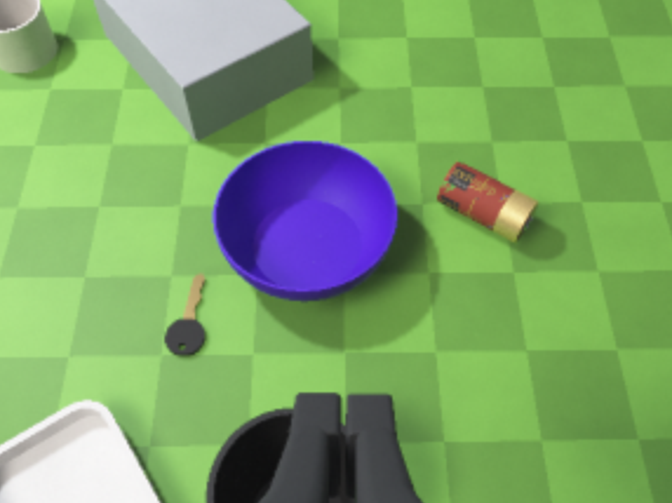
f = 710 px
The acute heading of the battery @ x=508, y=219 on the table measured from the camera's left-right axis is 35 deg.
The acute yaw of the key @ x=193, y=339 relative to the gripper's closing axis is 75 deg.
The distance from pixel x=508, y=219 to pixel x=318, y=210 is 0.106m.
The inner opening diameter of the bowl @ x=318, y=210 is 0.092m.
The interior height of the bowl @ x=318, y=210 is 0.031m.
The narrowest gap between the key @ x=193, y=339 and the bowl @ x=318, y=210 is 0.020m.
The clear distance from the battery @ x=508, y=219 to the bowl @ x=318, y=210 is 0.032m.
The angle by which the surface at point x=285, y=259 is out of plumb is 90 deg.
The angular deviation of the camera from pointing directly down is 32 deg.
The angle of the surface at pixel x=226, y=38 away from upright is 90 deg.
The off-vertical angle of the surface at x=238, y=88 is 0 deg.
